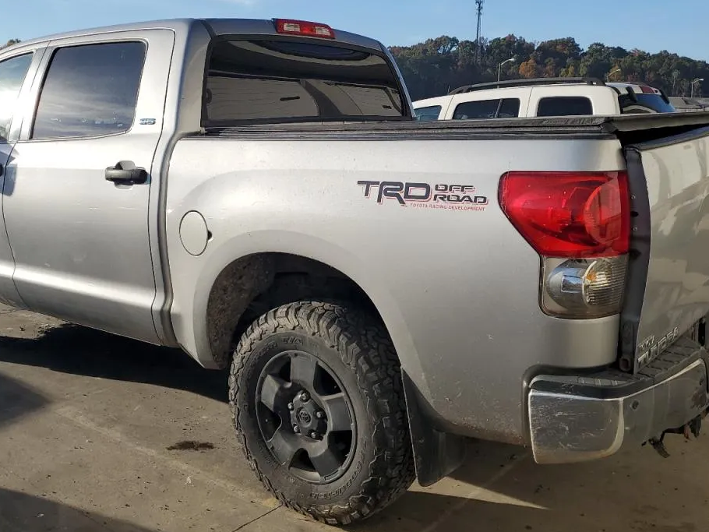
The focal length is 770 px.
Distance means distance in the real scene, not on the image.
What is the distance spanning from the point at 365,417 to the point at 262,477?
67 centimetres

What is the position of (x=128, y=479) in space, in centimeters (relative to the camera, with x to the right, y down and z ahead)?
(-100, 94, 334)

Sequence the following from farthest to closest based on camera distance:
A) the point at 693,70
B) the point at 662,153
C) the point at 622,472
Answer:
the point at 693,70, the point at 622,472, the point at 662,153

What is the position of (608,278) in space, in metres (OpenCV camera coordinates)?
(0.73, 0.04, 2.25)

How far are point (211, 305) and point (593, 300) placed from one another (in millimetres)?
1647

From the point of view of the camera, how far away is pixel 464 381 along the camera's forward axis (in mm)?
2500

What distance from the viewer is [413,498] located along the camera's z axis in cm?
326

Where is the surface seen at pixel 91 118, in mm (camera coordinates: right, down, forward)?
(-1310, -737, 3783)

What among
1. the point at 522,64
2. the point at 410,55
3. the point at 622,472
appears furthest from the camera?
the point at 522,64

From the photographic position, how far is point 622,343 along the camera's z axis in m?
2.32

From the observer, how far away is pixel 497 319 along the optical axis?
2.36m

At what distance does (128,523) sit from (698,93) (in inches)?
2806

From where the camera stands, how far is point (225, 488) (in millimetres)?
3288

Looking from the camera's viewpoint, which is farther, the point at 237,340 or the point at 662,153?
the point at 237,340

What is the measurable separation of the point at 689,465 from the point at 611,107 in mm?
5746

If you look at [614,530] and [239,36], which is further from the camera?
[239,36]

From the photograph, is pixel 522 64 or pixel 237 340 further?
pixel 522 64

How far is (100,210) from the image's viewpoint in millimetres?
3551

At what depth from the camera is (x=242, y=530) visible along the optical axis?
295cm

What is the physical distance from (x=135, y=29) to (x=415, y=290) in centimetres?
213

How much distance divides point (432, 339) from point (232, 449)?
1570 millimetres

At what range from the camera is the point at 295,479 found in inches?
119

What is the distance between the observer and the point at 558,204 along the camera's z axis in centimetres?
222
